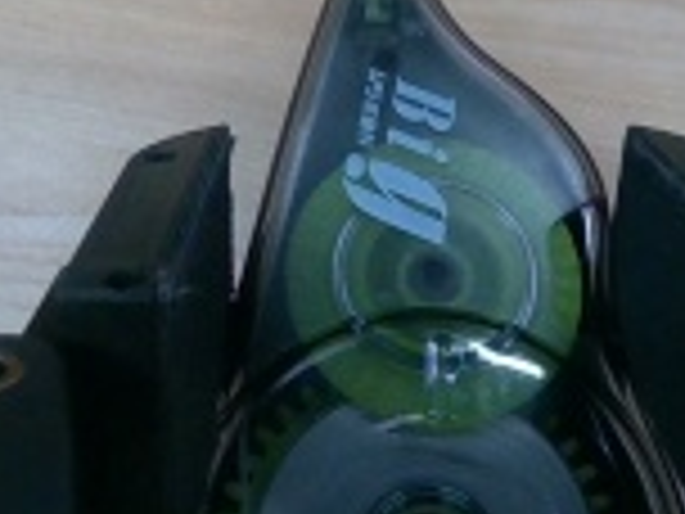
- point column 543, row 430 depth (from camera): 88 millimeters
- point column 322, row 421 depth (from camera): 88 millimeters
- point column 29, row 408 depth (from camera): 65 millimeters
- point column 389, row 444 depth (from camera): 87 millimeters
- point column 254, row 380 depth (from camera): 91 millimeters
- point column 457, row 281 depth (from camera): 91 millimeters
